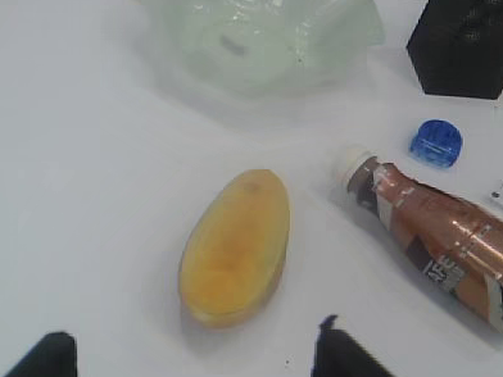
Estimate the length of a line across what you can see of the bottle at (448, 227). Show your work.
True size ≈ 5.3 cm
Opposite edges: (420, 269), (466, 201)
Size in pixels = √((466 − 420)² + (269 − 201)²) = 82 px
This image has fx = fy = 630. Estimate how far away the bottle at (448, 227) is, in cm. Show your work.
Depth = focal length × true size / size in pixels = 630 × 5.3 / 82 = 40.7 cm
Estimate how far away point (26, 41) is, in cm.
55.3
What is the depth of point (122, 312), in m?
0.40
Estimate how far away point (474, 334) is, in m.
0.42
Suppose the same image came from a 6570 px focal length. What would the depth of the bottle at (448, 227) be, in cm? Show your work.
Depth = focal length × true size / size in pixels = 6570 × 5.3 / 82 = 424.6 cm
